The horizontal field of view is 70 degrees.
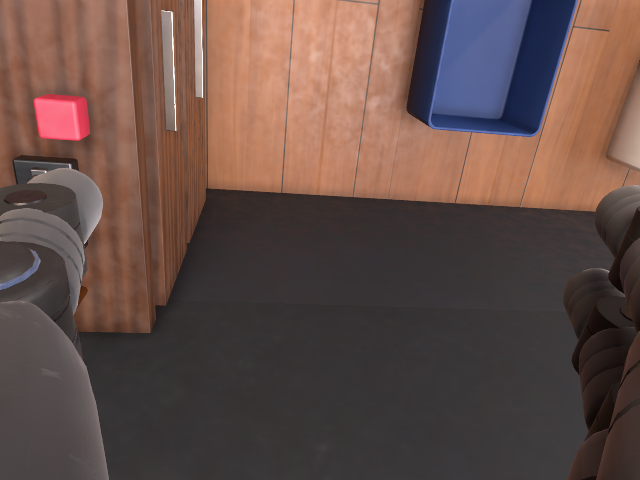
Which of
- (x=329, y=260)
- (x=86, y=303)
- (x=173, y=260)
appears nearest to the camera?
(x=86, y=303)

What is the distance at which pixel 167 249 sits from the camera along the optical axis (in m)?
0.990

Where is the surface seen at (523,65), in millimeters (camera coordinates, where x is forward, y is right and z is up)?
(1579, 703, 603)

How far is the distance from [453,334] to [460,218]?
0.772 metres

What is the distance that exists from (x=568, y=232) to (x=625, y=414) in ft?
5.971

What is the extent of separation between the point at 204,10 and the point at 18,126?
940 mm

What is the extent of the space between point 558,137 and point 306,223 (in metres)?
1.062

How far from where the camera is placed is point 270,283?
1132mm

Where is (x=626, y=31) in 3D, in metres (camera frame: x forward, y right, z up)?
(1.627, 1.091, 0.742)

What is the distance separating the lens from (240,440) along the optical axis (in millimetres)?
698

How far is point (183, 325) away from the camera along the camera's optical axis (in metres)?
0.944

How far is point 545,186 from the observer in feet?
6.086

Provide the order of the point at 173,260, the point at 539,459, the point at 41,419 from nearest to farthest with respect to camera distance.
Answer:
1. the point at 41,419
2. the point at 539,459
3. the point at 173,260

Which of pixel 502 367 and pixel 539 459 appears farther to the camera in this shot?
pixel 502 367

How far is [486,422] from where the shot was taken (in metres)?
0.781

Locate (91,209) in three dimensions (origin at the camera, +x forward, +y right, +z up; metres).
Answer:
(0.143, -0.072, 0.010)

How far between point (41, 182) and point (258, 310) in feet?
2.961

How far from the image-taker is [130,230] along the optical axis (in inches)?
32.13

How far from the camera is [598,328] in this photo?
0.130m

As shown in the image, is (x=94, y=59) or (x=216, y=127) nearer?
(x=94, y=59)

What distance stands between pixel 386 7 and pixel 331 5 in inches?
7.26

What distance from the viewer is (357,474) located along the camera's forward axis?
66.4 centimetres

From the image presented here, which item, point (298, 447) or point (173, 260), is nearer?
point (298, 447)
